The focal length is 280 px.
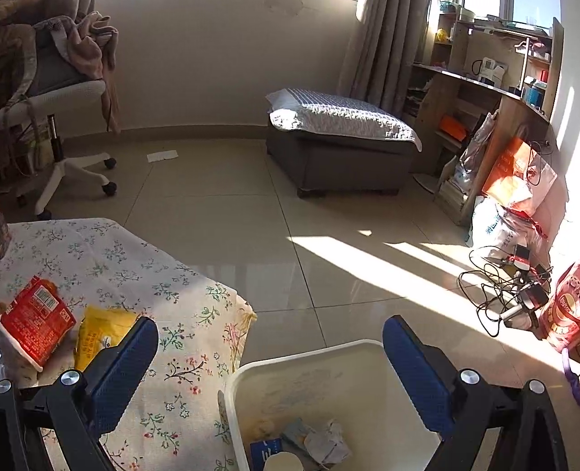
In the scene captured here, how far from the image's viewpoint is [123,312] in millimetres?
302

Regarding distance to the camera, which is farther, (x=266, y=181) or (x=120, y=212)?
(x=266, y=181)

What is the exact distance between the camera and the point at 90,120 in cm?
137.3

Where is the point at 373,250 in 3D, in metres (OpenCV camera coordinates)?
(0.290, 0.052, 0.940)

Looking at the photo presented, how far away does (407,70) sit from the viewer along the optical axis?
1361mm

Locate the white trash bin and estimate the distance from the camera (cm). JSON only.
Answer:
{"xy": [317, 354], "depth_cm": 31.5}

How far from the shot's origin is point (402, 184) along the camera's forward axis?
128.3 cm

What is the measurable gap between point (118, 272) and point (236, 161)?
109.4 cm

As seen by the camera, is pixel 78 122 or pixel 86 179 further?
pixel 78 122

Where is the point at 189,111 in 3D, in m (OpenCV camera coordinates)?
(-0.618, -0.785, 1.547)

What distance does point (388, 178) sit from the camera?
122.5 cm

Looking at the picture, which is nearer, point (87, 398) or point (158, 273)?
point (87, 398)

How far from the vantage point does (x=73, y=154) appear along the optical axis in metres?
1.325

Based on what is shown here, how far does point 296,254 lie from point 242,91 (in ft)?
3.941

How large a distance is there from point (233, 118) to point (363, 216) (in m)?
1.070

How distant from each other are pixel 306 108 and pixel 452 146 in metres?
1.005

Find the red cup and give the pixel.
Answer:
(36, 320)

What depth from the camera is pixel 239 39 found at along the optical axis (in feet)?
4.364

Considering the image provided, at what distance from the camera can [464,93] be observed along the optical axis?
4.310ft
